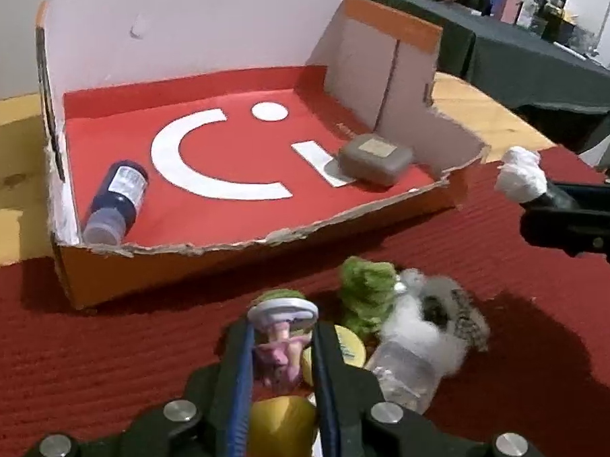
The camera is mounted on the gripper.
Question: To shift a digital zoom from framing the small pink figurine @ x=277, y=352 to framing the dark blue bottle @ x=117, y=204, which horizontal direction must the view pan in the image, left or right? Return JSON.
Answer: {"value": "left"}

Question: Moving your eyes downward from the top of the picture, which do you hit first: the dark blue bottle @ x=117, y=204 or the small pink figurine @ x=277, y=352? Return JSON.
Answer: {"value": "the dark blue bottle"}

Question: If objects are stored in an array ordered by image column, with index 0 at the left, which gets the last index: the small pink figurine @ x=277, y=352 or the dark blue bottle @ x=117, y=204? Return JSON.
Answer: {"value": "the small pink figurine"}

